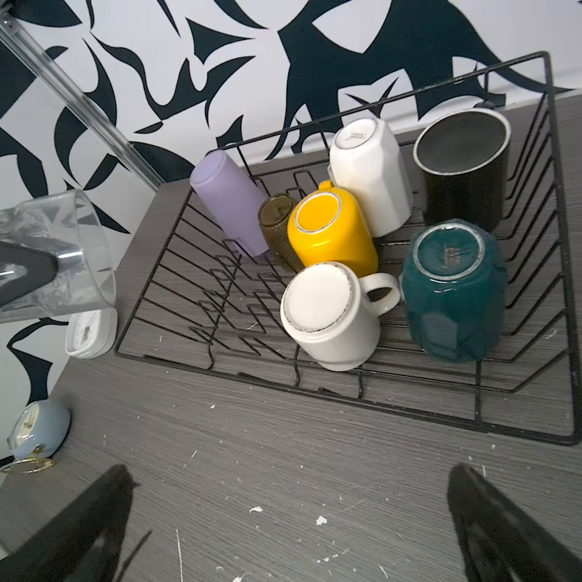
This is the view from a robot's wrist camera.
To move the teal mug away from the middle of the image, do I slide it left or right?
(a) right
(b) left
a

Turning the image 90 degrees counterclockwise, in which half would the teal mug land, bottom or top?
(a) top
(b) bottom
a

